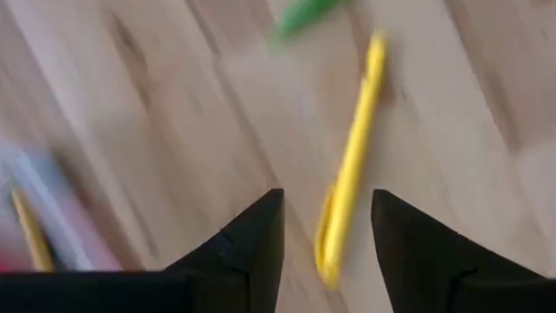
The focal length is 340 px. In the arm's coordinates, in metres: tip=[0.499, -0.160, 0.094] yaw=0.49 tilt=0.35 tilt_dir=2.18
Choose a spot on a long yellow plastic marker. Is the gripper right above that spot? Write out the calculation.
Long yellow plastic marker: pixel (338, 204)
Spot straight below the gripper: (327, 182)
Offset right in the image: about 0.006 m
Offset up in the image: about -0.011 m
Image right, in the arm's axes = (cos(yaw), sin(yaw)) = (cos(0.49), sin(0.49)) = (0.882, 0.471)
Image up, in the arm's axes = (-sin(yaw), cos(yaw)) = (-0.471, 0.882)
Move = offset right * image right + offset up * image up = 0.006 * (0.882, 0.471) + (-0.011) * (-0.471, 0.882) = (0.010, -0.007) m
New position = tip + move = (0.499, -0.160) + (0.010, -0.007) = (0.509, -0.167) m
Length of the move = sqrt(0.010^2 + (-0.007)^2) = 0.012 m
Lined up (within 0.02 m)? 0.012 < 0.02, so yes
